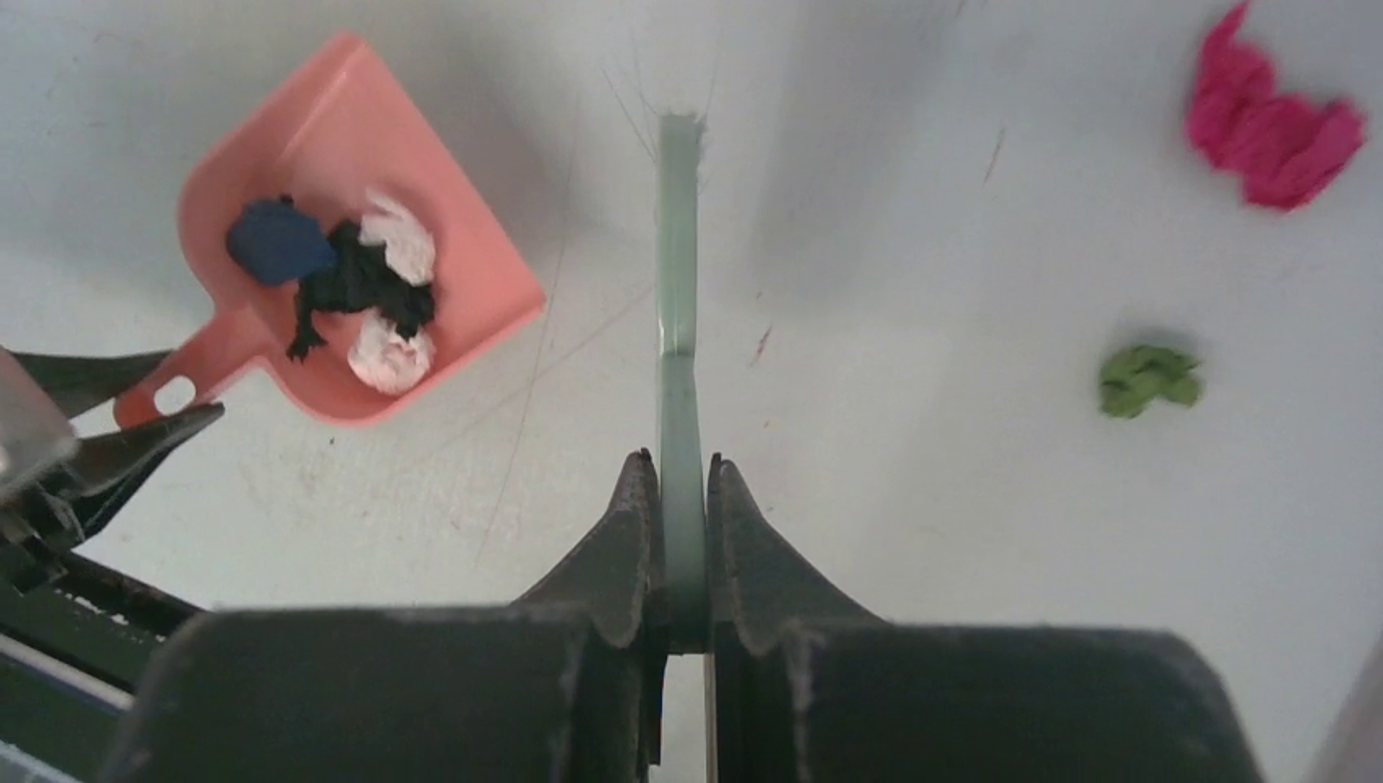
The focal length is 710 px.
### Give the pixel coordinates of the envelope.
No envelope in view, so I can't say.

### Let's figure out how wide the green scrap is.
approx. 27 millimetres

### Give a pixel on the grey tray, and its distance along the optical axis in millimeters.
I don't see the grey tray anywhere in the frame.

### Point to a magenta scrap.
[1272, 128]

